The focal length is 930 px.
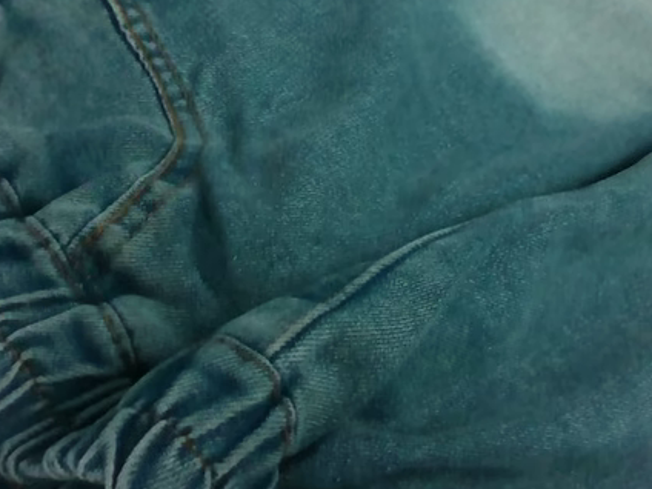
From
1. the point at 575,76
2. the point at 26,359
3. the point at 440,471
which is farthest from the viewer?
the point at 575,76

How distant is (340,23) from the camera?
0.303m

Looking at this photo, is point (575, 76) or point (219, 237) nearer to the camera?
point (219, 237)

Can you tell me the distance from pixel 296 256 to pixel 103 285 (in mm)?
51

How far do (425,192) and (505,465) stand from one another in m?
0.083

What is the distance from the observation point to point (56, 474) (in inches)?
7.06

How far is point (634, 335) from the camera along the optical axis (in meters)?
0.285

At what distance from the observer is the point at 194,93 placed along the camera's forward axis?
0.257 meters

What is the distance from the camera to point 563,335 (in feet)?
0.881

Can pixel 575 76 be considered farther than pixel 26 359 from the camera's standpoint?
Yes

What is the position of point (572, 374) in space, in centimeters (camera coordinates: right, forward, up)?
(6.7, 26.3, -3.6)

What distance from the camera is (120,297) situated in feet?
0.687

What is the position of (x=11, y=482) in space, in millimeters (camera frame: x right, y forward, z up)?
(-62, 181, -47)

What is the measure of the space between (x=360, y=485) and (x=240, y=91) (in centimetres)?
11.5

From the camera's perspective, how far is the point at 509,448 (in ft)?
0.781

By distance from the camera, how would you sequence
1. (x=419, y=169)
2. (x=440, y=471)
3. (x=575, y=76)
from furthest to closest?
(x=575, y=76) > (x=419, y=169) > (x=440, y=471)

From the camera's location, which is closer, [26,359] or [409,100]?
[26,359]

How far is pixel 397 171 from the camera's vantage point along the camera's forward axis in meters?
0.277

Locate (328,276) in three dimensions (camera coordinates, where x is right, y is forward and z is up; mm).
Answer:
(1, 238, -8)

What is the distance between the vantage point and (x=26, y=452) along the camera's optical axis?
0.596ft

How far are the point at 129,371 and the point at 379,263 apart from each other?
0.243 feet

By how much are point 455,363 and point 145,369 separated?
8.3cm
